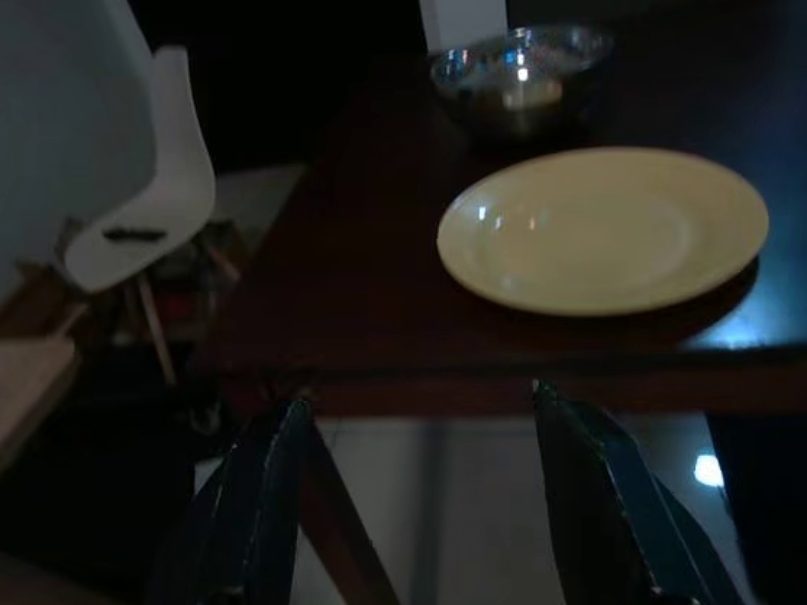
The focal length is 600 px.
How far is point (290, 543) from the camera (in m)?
0.091
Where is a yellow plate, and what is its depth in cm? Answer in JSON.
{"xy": [597, 230], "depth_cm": 40.2}
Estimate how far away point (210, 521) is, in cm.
7.4
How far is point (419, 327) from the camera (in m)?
0.372
